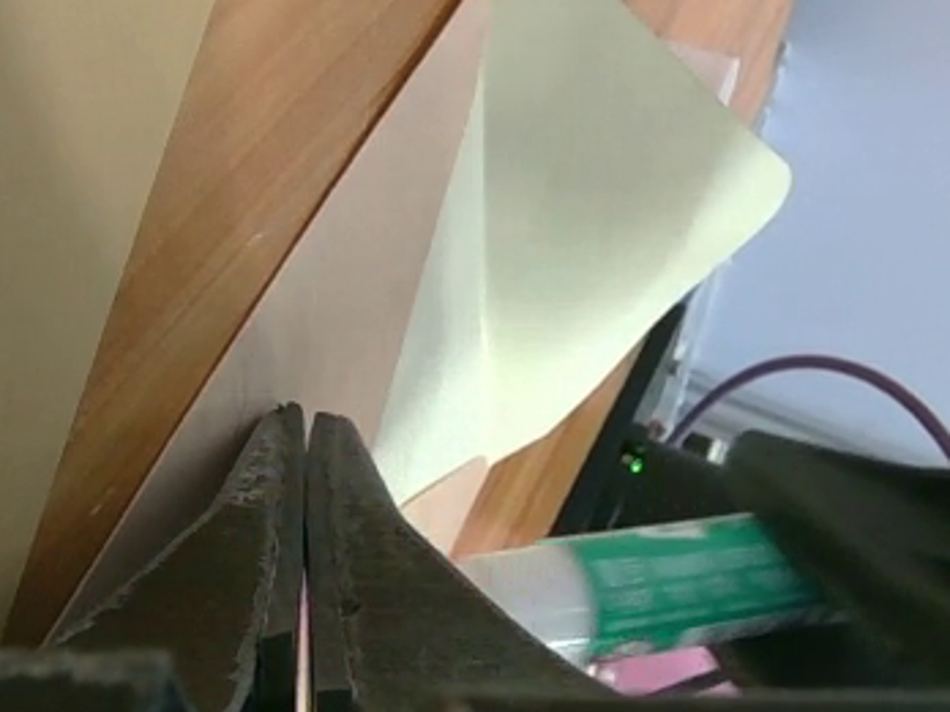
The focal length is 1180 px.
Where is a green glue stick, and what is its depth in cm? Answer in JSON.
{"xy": [659, 585], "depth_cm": 17.6}
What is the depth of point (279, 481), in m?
0.115
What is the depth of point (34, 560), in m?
0.107
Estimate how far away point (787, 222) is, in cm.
76.0
